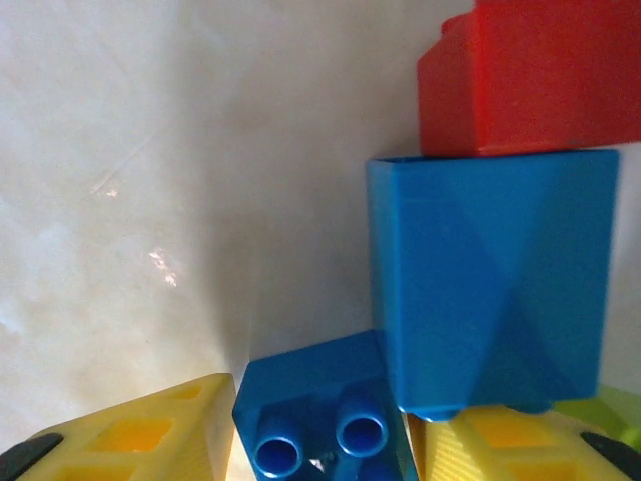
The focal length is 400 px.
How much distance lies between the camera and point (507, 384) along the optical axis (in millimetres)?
61

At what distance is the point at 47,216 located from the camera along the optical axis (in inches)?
3.37

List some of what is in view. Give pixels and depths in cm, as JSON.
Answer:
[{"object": "small blue lego", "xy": [321, 416], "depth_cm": 7.5}, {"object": "red lego", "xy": [531, 80], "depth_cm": 5.1}, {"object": "larger blue lego", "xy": [496, 291], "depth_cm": 5.7}]

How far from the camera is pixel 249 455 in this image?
0.253 ft

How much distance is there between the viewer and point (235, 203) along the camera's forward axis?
0.09m

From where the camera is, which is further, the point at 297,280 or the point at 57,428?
the point at 297,280

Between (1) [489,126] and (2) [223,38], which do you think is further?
(2) [223,38]

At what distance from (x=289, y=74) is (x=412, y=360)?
0.06 metres

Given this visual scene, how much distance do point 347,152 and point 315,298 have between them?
33 millimetres

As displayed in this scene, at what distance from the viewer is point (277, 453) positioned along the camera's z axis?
0.07m

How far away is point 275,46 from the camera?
0.258 feet

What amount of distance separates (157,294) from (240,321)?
0.065 ft

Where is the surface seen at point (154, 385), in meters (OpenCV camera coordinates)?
(-0.040, 0.034, 0.095)

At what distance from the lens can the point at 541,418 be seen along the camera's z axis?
68 mm

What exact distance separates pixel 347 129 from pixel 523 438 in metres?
0.07

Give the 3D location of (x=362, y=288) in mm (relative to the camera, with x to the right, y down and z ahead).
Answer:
(9, 10, 90)

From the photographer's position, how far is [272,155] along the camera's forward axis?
8.3cm

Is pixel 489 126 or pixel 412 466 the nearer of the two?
pixel 489 126
